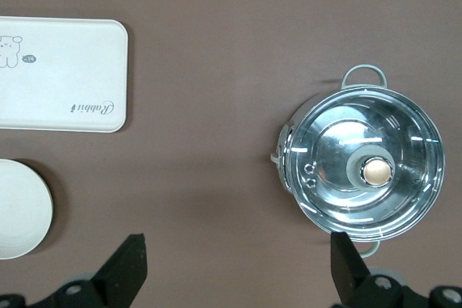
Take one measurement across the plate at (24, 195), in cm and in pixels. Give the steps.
Physical size ≈ 17.2 cm
Edges: (25, 166), (25, 253)
Size in pixels = 253 - 166 = 87 px
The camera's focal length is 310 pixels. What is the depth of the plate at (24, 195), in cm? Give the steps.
Depth = focal length × physical size / size in pixels = 310 × 17.2 / 87 = 61.3 cm
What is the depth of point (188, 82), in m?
0.612
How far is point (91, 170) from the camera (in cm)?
62.4
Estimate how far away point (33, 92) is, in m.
0.613
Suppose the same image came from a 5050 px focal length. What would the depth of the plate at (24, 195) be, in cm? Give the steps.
Depth = focal length × physical size / size in pixels = 5050 × 17.2 / 87 = 998.4 cm
